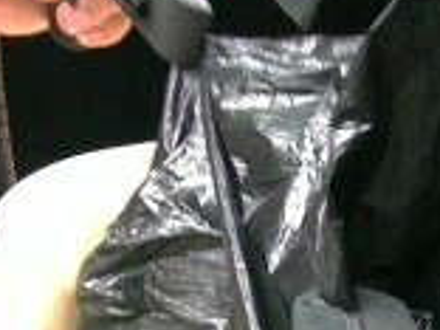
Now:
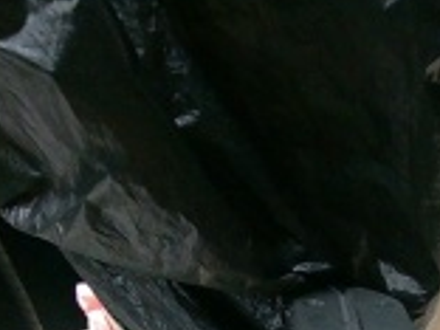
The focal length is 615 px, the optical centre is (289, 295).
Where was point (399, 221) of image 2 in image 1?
moved
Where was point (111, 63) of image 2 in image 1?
moved
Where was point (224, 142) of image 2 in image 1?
moved
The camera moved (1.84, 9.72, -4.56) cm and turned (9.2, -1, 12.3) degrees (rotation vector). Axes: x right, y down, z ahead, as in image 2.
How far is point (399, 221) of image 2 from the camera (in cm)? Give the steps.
Match in image 1: it moved, so can't triangulate
Estimated depth ≈ 11.8 cm
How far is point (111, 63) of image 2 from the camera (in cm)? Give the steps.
Match in image 1: it moved, so can't triangulate
Estimated depth ≈ 8.7 cm
